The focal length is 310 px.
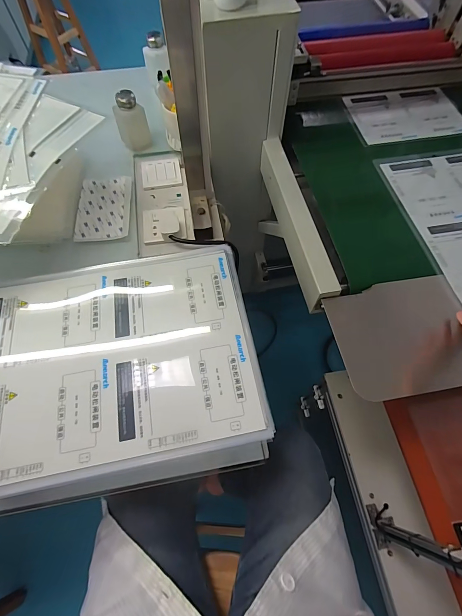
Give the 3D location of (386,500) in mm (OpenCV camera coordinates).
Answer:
(339, 419, 667)

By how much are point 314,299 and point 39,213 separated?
509 millimetres

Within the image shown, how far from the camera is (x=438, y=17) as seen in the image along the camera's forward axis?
92.8 centimetres

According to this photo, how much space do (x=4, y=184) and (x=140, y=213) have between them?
0.810 ft

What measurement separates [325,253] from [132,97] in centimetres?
52.6

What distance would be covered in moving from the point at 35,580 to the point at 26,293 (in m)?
1.210

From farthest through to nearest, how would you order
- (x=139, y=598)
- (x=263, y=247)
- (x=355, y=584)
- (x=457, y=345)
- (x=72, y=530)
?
(x=72, y=530), (x=263, y=247), (x=457, y=345), (x=355, y=584), (x=139, y=598)

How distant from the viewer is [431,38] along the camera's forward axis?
87.5 centimetres

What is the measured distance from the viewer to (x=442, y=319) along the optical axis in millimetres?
538

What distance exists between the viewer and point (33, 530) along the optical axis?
1.085m

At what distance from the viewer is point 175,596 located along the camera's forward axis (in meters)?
0.367

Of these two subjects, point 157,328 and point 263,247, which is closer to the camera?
point 157,328

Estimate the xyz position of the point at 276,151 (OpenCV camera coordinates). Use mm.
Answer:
(102, -347, 681)

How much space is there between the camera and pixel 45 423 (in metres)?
0.376

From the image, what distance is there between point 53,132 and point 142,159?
0.857 feet

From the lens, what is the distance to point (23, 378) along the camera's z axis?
400 millimetres

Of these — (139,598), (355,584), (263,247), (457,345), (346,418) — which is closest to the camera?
(139,598)

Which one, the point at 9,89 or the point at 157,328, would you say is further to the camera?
the point at 9,89

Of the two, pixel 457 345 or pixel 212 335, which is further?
pixel 457 345

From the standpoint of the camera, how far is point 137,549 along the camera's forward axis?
423 mm

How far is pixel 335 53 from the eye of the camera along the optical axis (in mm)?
904

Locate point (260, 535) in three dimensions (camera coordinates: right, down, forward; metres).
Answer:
(0.047, 0.358, 0.481)

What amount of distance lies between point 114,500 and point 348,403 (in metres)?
0.549
